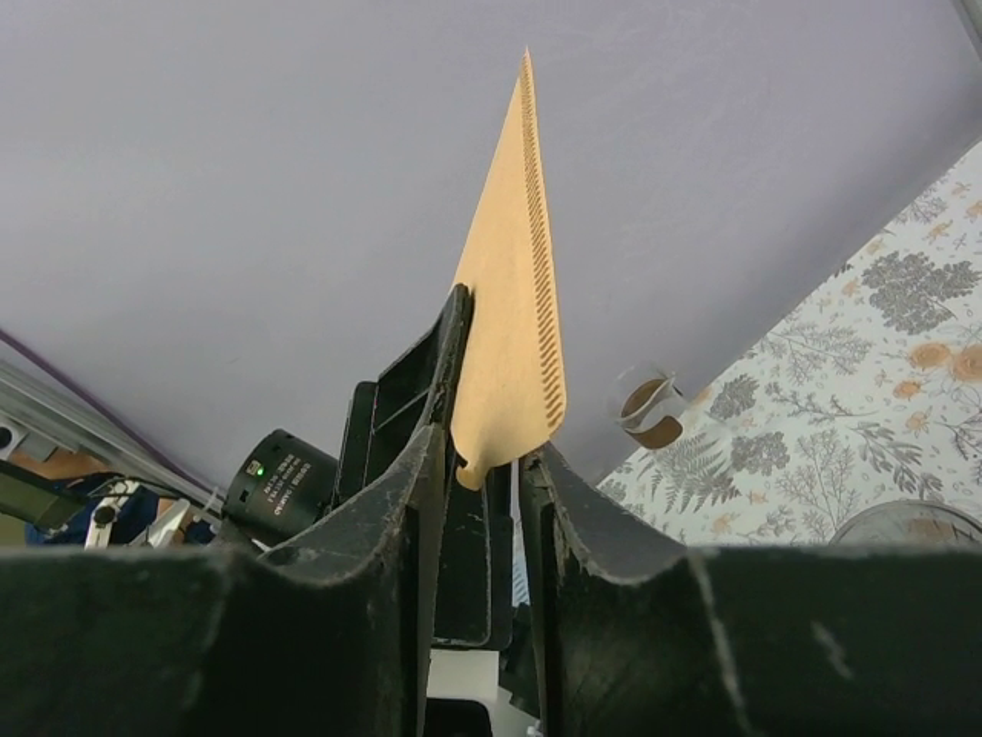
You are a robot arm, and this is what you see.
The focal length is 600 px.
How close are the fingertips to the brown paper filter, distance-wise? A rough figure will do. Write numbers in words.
two centimetres
